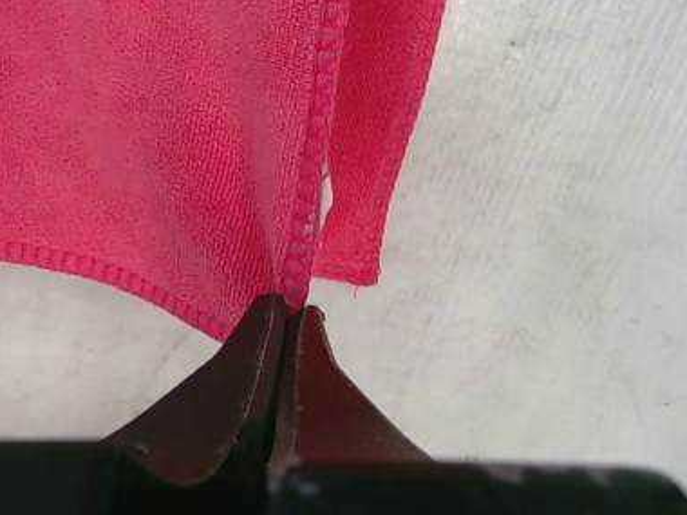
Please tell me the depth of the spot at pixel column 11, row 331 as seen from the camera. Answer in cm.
About 22.1 cm

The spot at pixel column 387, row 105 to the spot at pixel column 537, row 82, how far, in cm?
About 4.6 cm

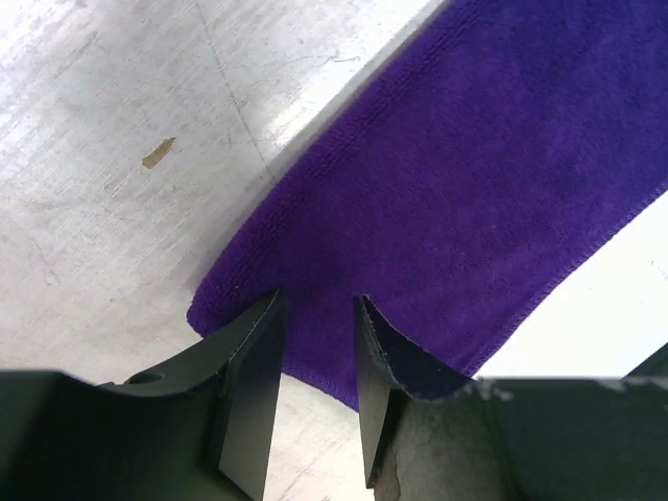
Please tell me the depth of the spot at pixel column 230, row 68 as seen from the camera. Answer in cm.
About 11.8 cm

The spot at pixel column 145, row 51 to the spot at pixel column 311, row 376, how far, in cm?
About 14.0 cm

